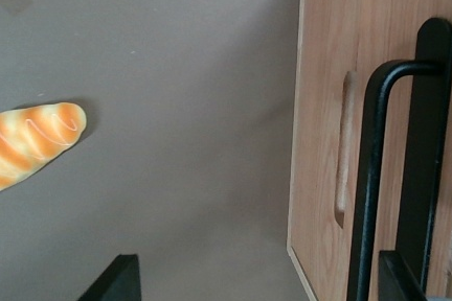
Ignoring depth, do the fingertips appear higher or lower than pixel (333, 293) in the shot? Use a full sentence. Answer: The fingertips are higher in the shot.
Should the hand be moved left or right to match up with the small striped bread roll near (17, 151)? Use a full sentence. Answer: The small striped bread roll near (17, 151) lies to the gripper's left.
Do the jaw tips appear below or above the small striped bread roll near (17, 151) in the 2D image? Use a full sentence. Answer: The jaw tips appear below the small striped bread roll near (17, 151) in the 2D image.
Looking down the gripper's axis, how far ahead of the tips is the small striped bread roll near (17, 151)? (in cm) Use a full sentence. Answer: The approach-axis offset between the TCP and the small striped bread roll near (17, 151) is 19.3 cm.
